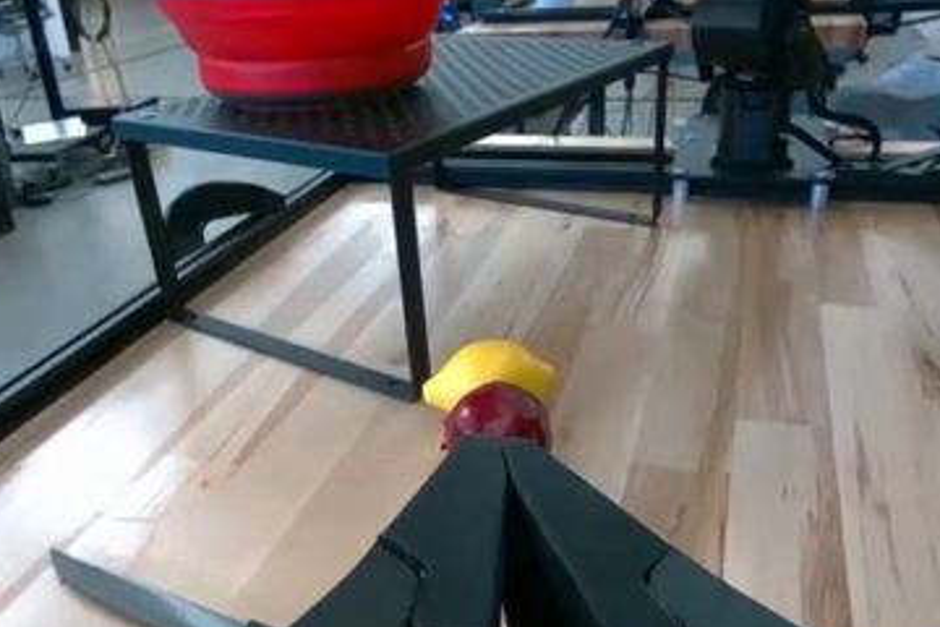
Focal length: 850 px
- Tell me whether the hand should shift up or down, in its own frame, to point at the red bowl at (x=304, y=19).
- Up
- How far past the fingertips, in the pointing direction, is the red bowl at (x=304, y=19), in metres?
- About 0.370 metres
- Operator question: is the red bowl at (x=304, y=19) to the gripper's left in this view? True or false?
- True
